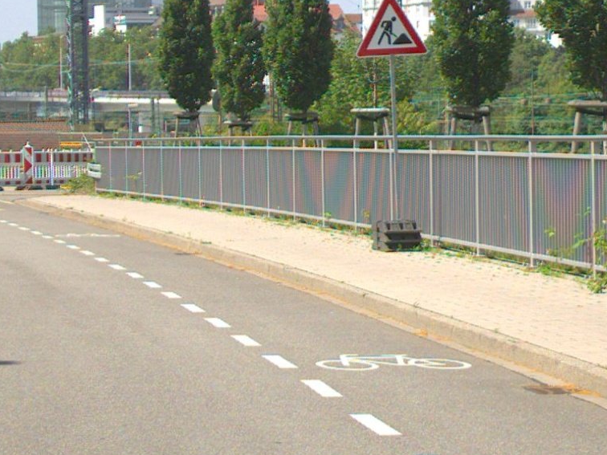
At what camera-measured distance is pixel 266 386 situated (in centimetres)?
1638

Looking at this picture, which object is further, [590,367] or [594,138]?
[594,138]

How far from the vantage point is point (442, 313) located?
2163 centimetres

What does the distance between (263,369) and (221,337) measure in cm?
290

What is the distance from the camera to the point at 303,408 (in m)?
15.1

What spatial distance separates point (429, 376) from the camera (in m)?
16.9

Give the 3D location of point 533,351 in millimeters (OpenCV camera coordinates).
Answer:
(1538, 819, 18405)

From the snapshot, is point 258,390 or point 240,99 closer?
point 258,390

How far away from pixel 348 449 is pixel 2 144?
202ft

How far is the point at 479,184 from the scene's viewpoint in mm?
30932

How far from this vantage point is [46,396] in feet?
51.7

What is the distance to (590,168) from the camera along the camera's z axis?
25.9m

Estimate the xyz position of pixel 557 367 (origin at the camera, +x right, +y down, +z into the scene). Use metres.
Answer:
(1.62, 0.88, 17.52)

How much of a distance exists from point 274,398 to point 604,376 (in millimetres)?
2086

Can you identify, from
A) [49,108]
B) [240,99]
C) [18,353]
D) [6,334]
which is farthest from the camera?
[49,108]

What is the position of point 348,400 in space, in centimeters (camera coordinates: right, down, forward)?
(26, 98, 1574)

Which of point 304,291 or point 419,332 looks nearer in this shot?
point 419,332

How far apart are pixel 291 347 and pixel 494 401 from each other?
426 centimetres

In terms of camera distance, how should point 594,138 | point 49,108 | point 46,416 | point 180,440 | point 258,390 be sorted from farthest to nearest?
point 49,108, point 594,138, point 258,390, point 46,416, point 180,440

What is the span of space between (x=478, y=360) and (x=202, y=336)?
2.79 meters

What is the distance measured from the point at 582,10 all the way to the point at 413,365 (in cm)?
1344

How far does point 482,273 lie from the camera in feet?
85.6

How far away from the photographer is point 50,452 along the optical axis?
13040mm
